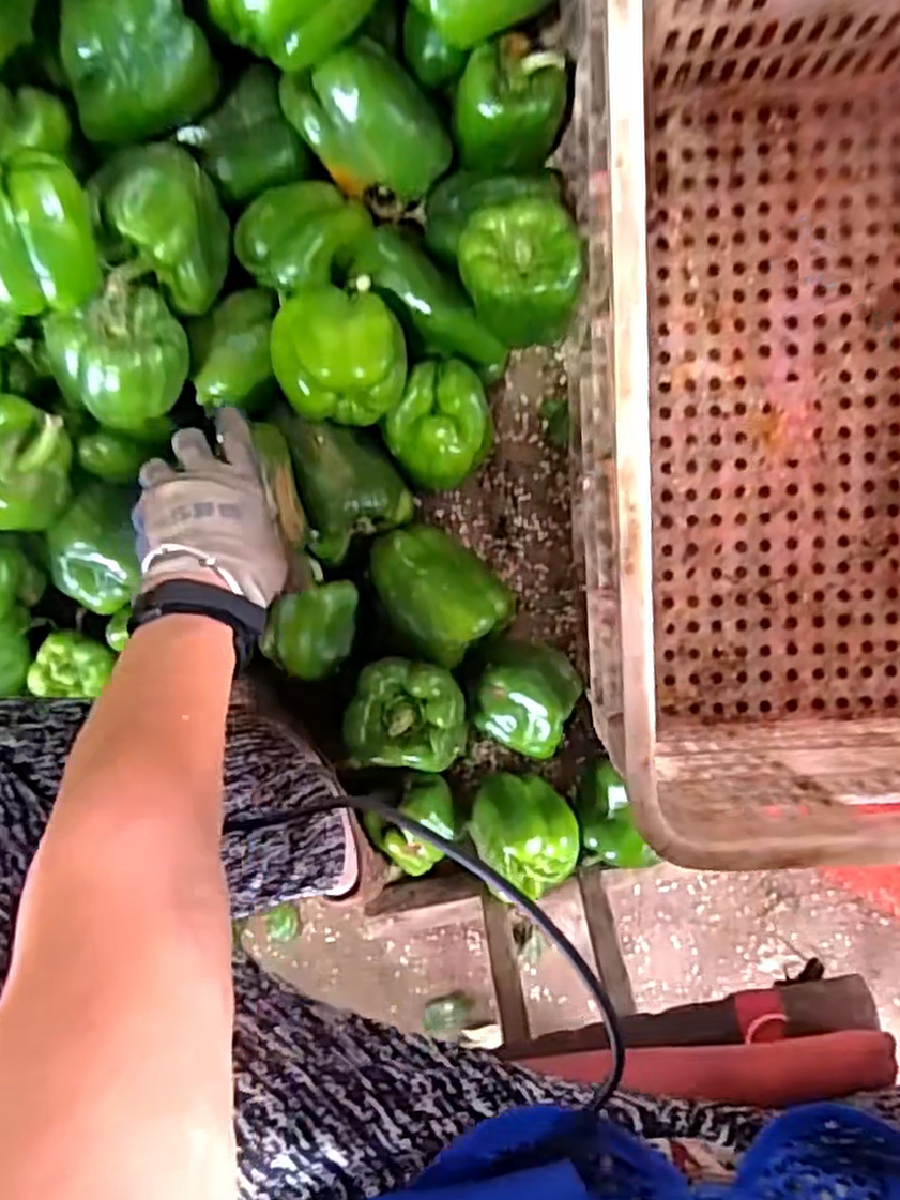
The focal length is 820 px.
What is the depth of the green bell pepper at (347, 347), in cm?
57.0
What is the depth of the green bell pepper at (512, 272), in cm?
56.4
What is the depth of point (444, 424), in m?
0.60
